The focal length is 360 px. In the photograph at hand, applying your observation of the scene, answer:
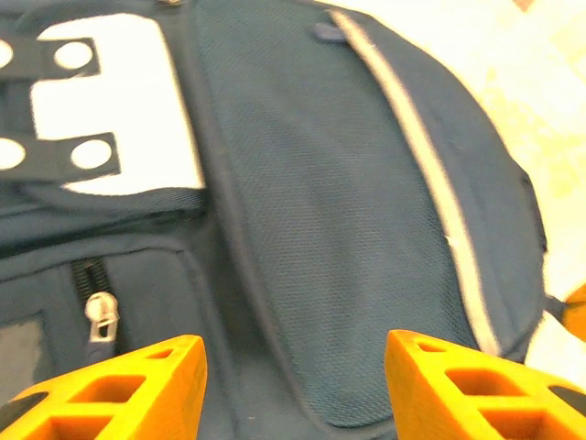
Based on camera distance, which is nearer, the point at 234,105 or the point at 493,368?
the point at 493,368

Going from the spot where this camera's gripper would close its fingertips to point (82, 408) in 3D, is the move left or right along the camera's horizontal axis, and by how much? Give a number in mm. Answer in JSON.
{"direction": "left", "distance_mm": 37}

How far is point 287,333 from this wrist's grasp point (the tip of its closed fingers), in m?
0.054

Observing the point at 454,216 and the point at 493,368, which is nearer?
the point at 493,368

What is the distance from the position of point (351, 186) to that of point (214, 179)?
64 mm

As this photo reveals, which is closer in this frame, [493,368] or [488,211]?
[493,368]

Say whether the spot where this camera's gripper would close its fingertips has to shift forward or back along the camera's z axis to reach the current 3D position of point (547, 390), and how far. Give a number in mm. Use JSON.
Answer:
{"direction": "back", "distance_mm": 32}

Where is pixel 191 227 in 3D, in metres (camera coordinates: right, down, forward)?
(-0.046, 0.004, 0.170)

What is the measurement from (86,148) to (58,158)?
0.012 meters

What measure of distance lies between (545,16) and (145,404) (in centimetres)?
67.6

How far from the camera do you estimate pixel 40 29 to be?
0.185m

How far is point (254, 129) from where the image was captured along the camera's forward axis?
0.563ft

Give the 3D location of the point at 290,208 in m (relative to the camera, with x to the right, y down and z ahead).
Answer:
(0.000, -0.005, 0.161)

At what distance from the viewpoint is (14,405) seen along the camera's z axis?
0.202ft

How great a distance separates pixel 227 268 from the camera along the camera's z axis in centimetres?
16.8

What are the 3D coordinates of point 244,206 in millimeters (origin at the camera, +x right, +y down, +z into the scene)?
(-20, -6, 157)

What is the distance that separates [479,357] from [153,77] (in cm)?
19.0

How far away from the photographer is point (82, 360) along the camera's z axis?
0.140 meters

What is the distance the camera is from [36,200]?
5.94 inches

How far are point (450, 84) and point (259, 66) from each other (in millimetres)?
117

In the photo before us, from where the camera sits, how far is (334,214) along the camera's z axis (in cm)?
16.6

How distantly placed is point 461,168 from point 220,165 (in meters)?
0.127

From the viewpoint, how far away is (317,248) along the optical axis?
159 millimetres

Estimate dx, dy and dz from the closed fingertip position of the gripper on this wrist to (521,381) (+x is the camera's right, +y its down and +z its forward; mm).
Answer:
(40, -5, -29)

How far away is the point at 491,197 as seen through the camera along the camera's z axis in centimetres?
19.3
